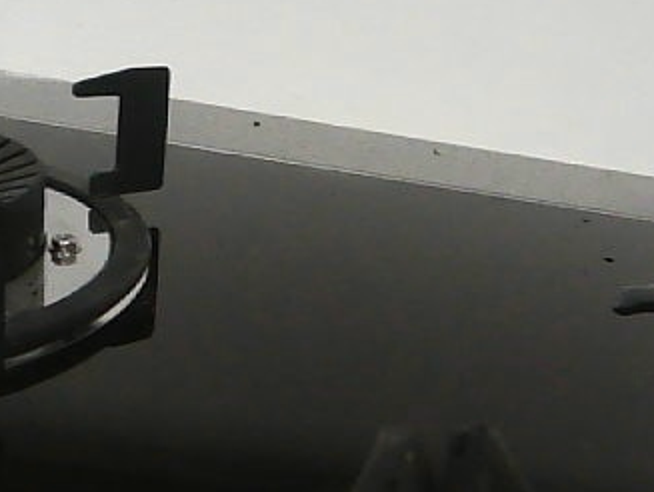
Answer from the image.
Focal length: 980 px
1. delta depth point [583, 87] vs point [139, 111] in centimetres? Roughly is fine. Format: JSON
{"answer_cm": 16}
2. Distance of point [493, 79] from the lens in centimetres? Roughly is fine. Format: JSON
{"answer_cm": 55}
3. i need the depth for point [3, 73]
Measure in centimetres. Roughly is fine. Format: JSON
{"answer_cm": 58}
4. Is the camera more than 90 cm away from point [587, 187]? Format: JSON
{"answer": false}
